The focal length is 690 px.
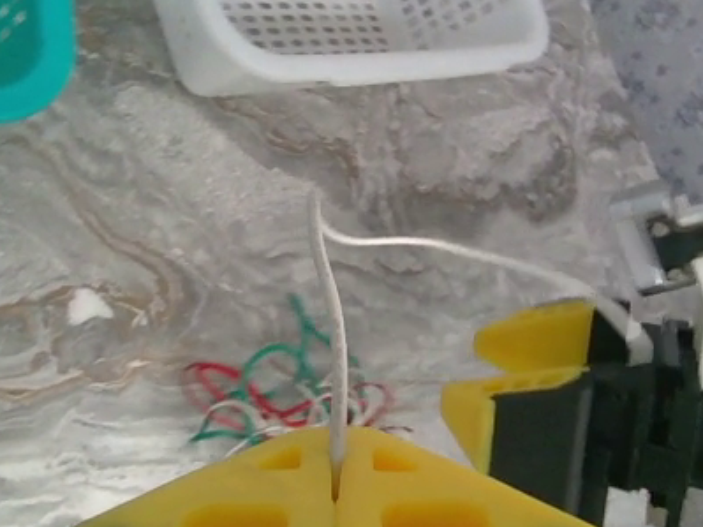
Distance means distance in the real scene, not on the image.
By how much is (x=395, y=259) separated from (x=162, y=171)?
16.5 cm

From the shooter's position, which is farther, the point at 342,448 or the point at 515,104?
the point at 515,104

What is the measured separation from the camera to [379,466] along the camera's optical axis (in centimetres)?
8.2

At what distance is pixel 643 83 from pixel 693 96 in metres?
0.06

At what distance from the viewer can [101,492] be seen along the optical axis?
32.0cm

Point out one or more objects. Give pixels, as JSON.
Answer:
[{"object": "white wire", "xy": [337, 353]}]

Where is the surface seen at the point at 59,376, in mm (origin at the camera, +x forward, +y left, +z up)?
(321, 137, -52)

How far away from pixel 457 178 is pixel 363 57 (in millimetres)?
195

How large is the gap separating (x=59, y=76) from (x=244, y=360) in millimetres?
186

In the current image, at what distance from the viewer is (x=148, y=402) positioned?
34.4 centimetres

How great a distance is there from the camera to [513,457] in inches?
10.82

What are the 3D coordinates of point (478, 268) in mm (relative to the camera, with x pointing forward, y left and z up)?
(508, -91, -3)

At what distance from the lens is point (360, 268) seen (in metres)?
0.44

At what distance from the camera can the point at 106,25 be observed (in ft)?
1.25

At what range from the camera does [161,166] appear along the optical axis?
1.244ft

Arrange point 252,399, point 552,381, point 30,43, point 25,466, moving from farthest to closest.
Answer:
point 252,399, point 25,466, point 552,381, point 30,43

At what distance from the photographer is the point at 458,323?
48.2 centimetres

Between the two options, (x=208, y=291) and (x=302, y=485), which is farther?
(x=208, y=291)
